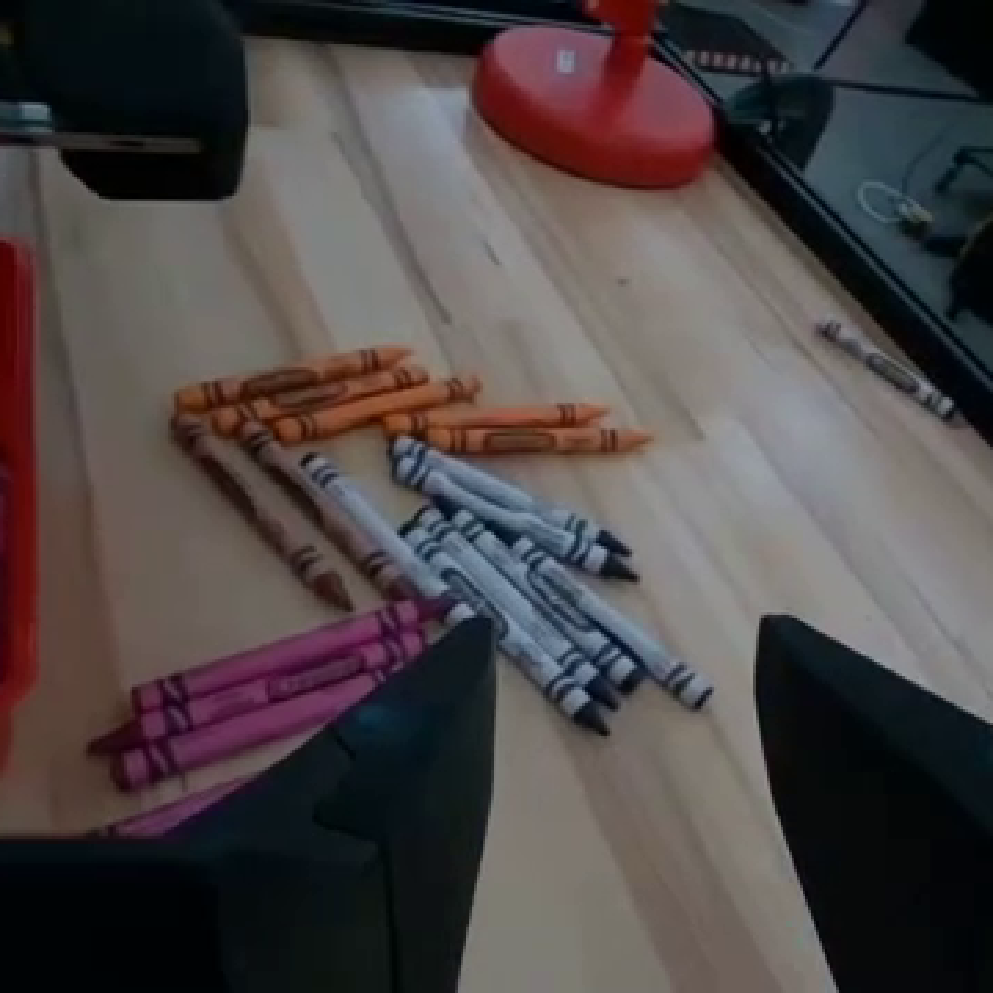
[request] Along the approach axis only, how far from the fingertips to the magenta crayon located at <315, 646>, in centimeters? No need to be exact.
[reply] 12 cm
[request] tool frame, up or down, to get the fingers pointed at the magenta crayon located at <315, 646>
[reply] down
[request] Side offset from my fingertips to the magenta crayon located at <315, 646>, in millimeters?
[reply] 75 mm to the left
